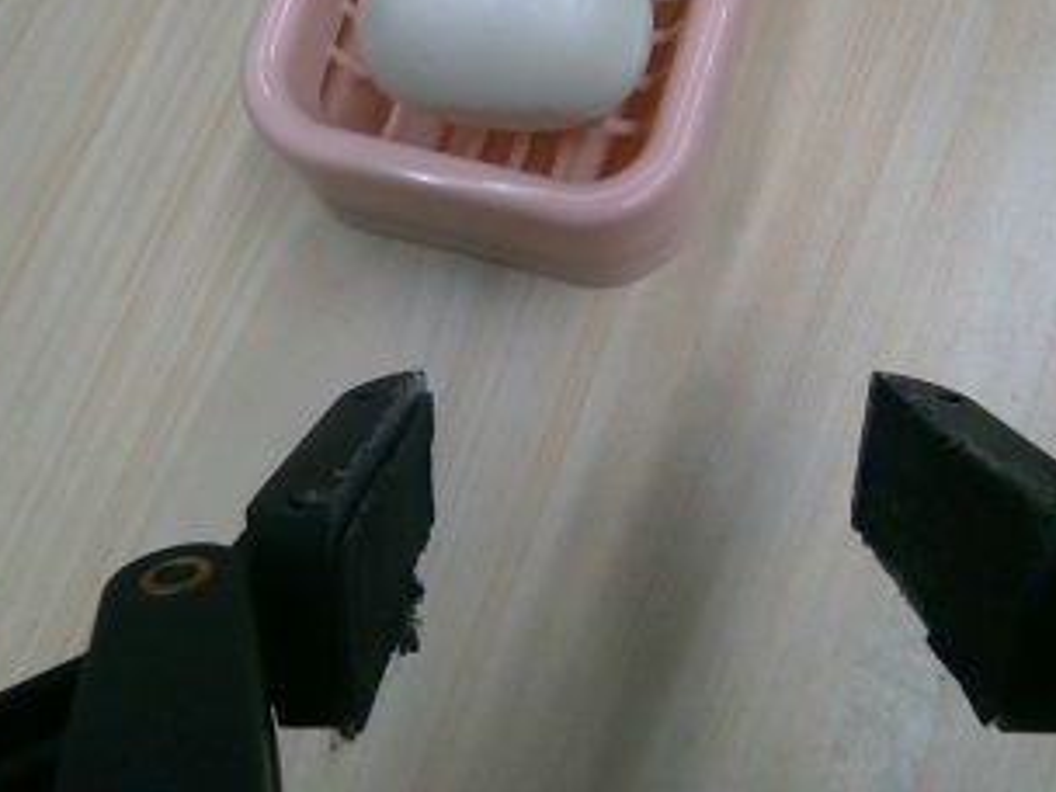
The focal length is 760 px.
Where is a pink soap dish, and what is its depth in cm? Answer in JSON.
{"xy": [567, 203], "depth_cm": 12.6}
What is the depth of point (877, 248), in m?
0.155
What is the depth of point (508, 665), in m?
0.148
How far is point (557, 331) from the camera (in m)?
0.157
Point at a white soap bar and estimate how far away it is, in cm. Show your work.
Pixel: (505, 43)
Edges: (359, 45), (647, 45)
Apparent size = 647 - 359 = 288 px
Actual size: about 4.8 cm
Depth = focal length * actual size / apparent size = 760 * 4.8 / 288 = 12.7 cm
